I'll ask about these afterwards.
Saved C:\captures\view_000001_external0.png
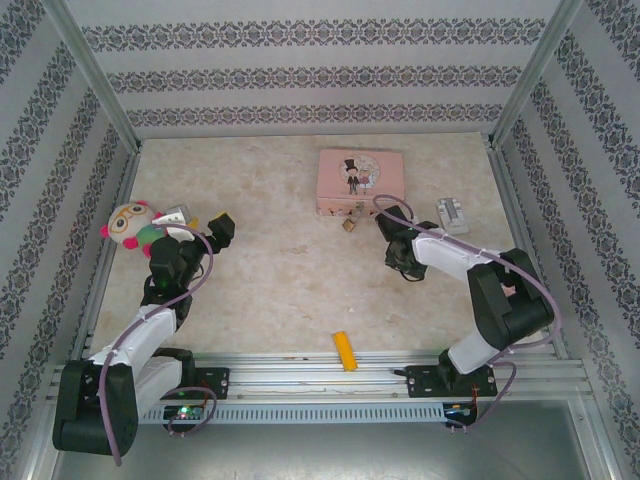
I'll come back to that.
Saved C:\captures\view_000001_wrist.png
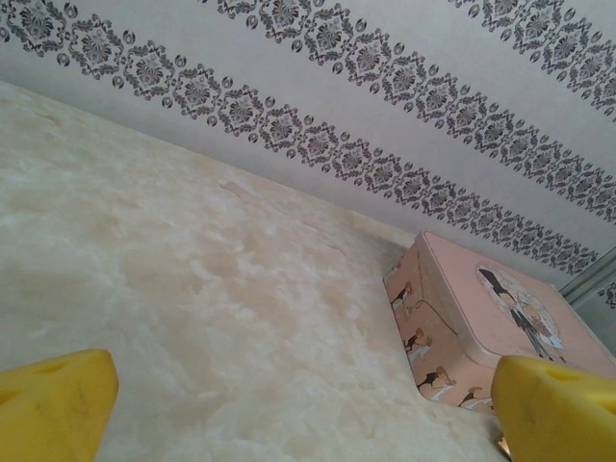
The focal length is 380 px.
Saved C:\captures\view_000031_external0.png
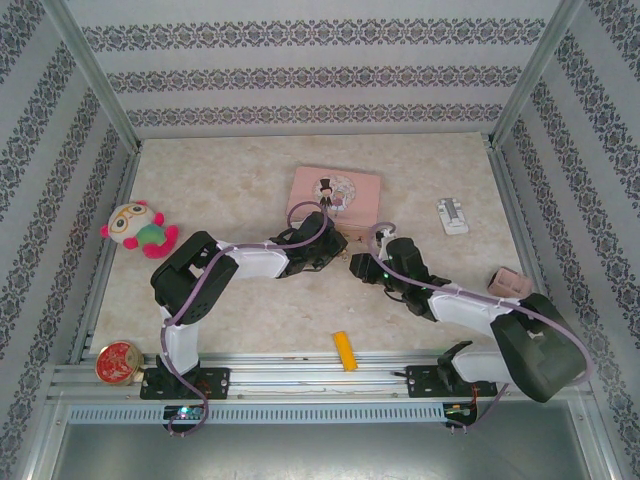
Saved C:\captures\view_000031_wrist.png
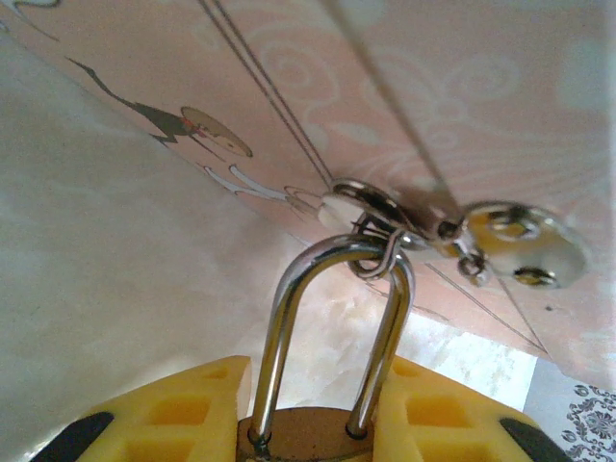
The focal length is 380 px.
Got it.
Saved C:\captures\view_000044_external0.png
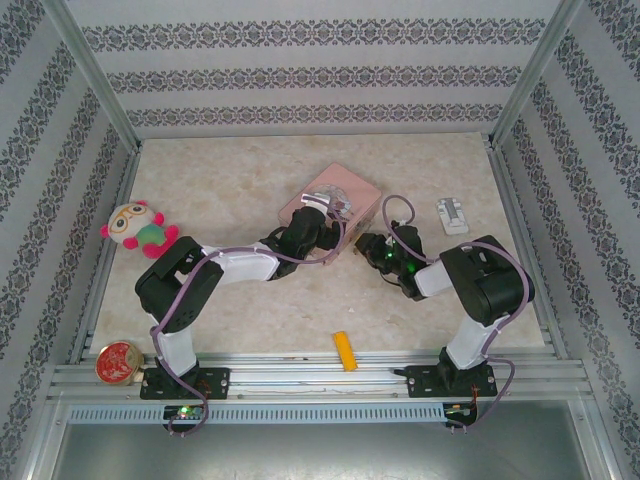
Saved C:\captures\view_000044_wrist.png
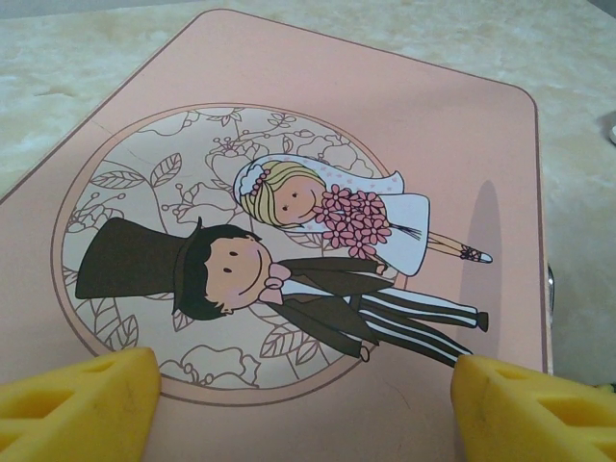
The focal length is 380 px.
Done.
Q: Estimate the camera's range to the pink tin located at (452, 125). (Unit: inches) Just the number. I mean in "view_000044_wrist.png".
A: 6.5
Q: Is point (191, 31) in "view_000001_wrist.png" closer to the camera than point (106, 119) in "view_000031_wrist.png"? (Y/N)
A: N
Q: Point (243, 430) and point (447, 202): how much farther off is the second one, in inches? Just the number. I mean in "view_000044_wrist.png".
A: 1.9
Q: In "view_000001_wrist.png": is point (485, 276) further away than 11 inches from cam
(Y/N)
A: Y
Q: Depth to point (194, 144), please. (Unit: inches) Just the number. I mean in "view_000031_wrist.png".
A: 3.0
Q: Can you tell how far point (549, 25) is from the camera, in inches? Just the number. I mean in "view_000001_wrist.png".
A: 19.2
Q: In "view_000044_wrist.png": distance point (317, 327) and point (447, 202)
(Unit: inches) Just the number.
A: 2.7
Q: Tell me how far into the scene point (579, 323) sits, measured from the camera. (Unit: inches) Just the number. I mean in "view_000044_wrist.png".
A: 8.3
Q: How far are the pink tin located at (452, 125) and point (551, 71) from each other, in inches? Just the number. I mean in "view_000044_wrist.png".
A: 11.2
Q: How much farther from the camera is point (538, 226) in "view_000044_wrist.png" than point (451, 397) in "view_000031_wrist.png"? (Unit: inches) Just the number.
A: 2.6
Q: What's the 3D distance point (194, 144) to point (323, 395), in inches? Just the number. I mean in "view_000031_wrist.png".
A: 4.6
